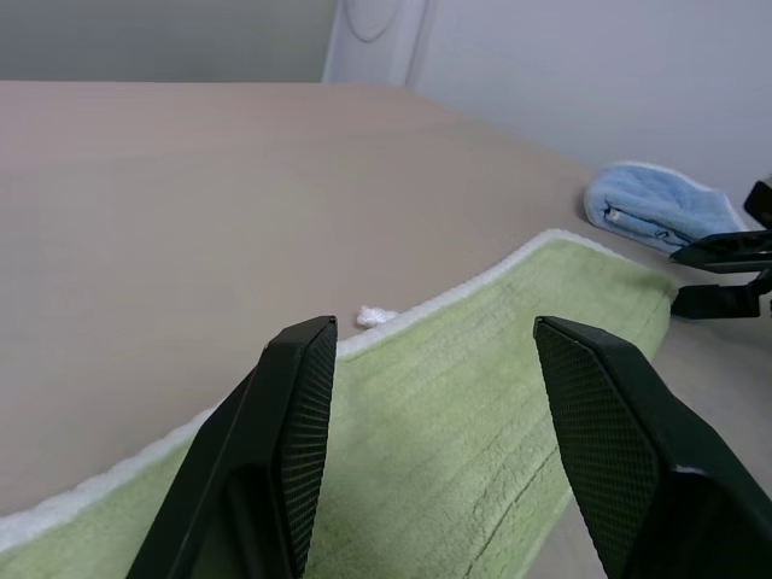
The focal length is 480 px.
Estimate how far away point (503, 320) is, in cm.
28.2
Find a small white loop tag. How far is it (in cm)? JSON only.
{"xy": [375, 317], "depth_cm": 25.6}
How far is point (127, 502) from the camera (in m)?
0.149
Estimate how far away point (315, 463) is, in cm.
7.8
